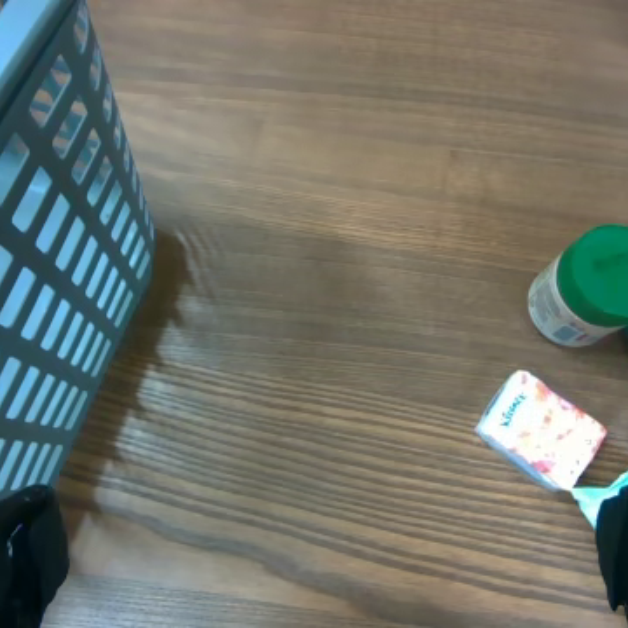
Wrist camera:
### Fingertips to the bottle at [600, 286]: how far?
32.5cm

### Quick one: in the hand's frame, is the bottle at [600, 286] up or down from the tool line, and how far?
7.3cm down

